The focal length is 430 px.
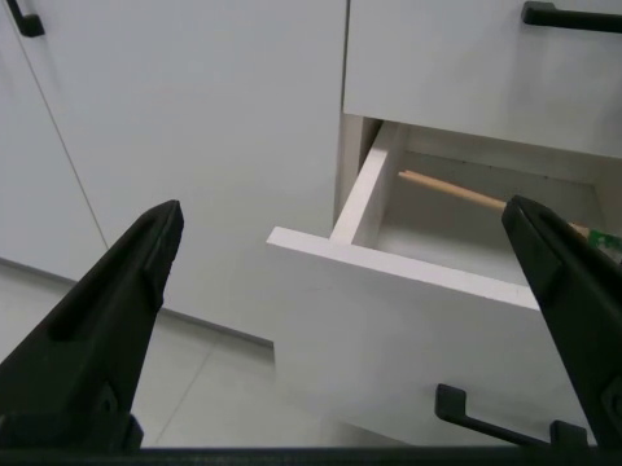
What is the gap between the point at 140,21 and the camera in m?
0.427

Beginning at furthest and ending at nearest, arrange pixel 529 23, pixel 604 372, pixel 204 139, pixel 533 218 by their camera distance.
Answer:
pixel 204 139 → pixel 529 23 → pixel 533 218 → pixel 604 372

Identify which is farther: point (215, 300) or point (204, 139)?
point (215, 300)

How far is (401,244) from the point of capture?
0.527 meters

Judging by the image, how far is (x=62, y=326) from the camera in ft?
0.266

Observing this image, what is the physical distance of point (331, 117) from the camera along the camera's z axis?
426 mm

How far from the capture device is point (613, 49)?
0.324 metres

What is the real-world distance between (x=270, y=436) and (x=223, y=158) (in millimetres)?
421

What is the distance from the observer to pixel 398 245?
0.526 meters

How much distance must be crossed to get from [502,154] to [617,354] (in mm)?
597

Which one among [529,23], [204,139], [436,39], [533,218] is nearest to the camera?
[533,218]

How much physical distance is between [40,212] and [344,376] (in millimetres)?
571

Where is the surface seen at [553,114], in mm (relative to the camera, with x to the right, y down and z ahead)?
(207, -101, 363)

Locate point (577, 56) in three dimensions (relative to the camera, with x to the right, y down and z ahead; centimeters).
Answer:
(20.9, -13.9, 33.3)

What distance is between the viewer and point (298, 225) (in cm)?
52.4

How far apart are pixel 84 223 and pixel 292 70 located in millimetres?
431

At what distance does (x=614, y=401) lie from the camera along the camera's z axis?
0.267ft

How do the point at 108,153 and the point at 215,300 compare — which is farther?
the point at 215,300

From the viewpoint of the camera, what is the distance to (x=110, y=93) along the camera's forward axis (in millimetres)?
492

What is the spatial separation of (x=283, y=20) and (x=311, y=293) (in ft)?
0.823

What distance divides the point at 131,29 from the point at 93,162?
20.4cm

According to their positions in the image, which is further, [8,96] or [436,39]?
[8,96]

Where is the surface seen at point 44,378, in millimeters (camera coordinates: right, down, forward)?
(-44, 24, 69)
